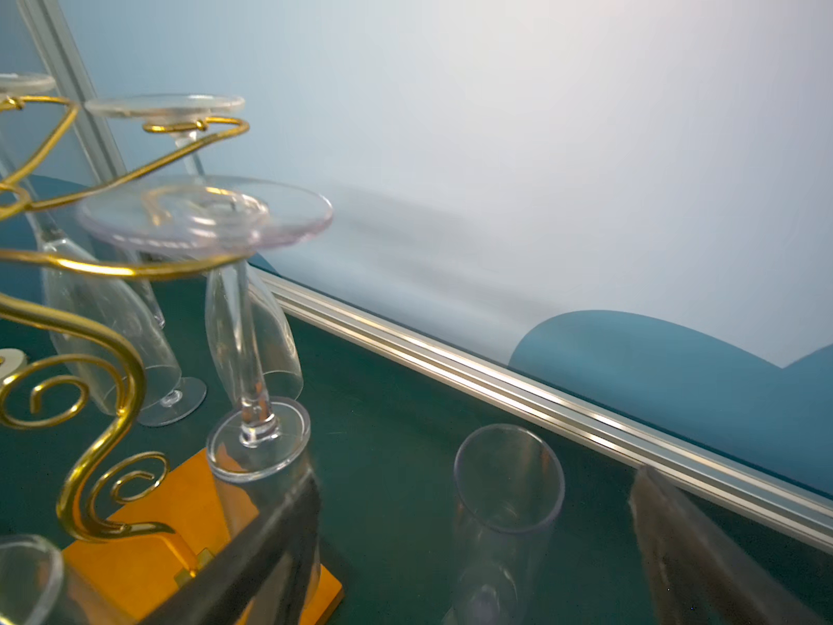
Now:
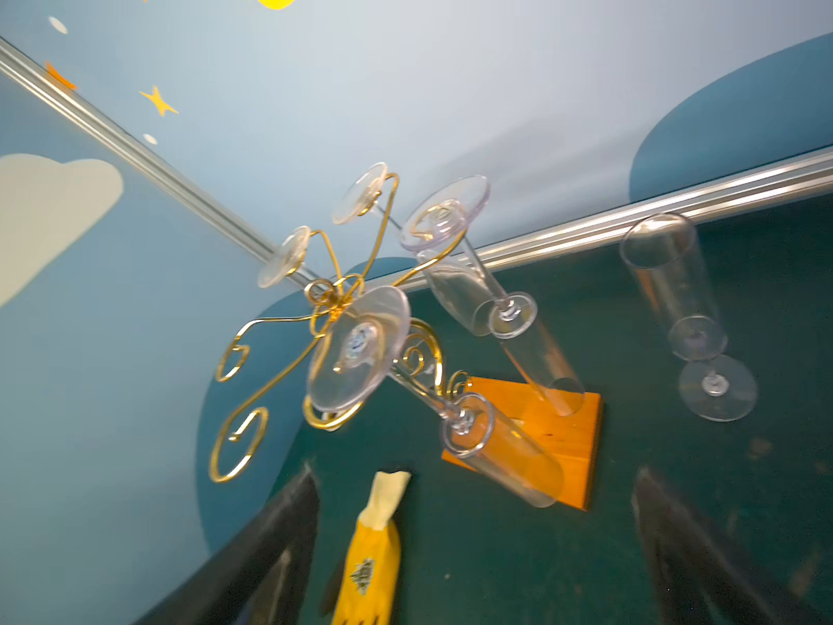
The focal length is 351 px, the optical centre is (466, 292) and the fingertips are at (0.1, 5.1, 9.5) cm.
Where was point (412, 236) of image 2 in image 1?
[138, 205]
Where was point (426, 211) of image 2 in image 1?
[203, 188]
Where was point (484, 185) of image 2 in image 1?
[322, 215]
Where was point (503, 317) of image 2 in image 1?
[245, 437]
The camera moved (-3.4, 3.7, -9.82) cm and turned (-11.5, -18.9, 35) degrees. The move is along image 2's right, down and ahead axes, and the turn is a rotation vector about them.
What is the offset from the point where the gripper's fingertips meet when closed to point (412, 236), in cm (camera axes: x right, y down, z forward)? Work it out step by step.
Same point in image 1: (138, 205)
Lens distortion: small
Corrected for the turn = (138, 205) rotated by (11.5, 18.9, -35) degrees = (290, 296)
Shift in x = 290 - 412 = -122 px
Pixels from centre = 290 - 466 = -176 px
Depth = (focal length * move right - pixels from centre * move ahead) / shift = (351 * (-3.4) - (-176) * (-9.82)) / (-122) = (-1193.4 - 1728.32) / (-122) = -2921.72 / (-122) = 23.9 cm
Right of the camera ≈ -3.7 cm
Down from the camera ≈ -3.5 cm
From the fingertips = (right, down, depth) - fingertips = (-3.7, -3.5, 23.9) - (0.1, 5.1, 9.5) = (-3.8, -8.6, 14.4) cm
Between the fingers? no
